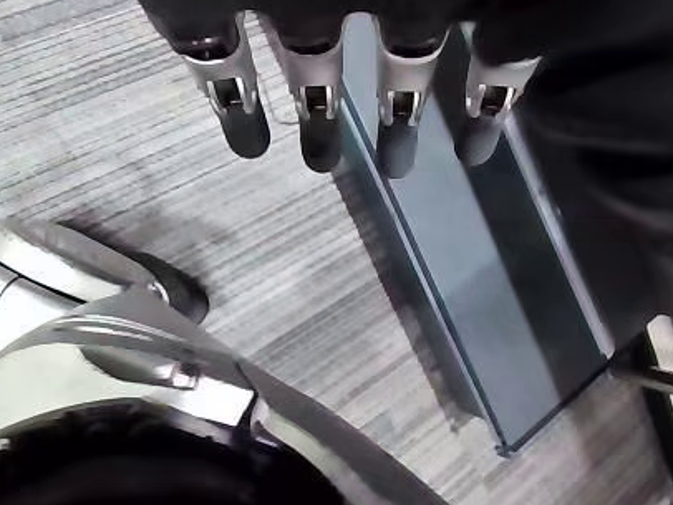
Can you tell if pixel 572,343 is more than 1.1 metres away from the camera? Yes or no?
no

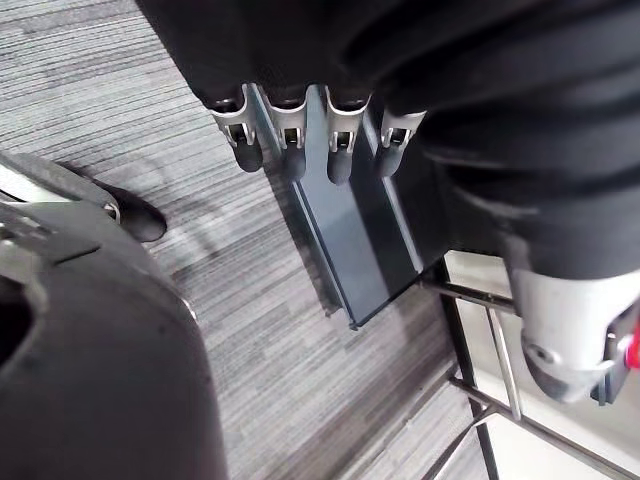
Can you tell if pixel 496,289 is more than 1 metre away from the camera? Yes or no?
no

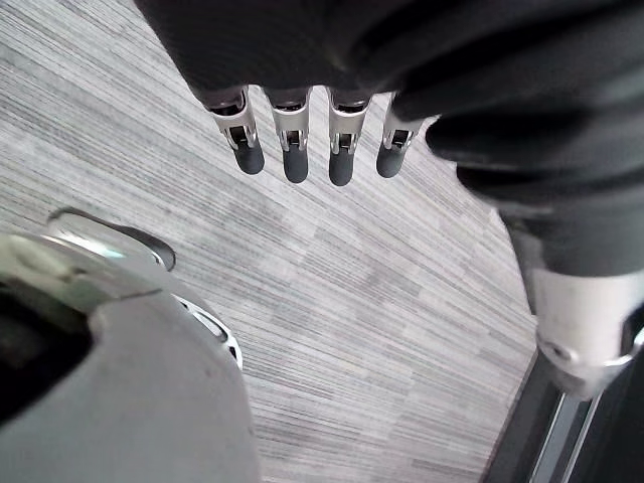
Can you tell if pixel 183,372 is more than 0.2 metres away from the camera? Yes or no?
no

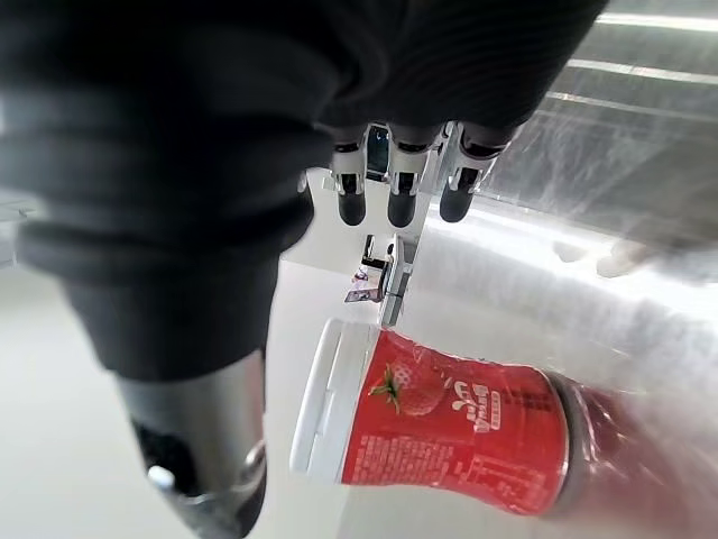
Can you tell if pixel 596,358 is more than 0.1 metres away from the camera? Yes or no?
yes

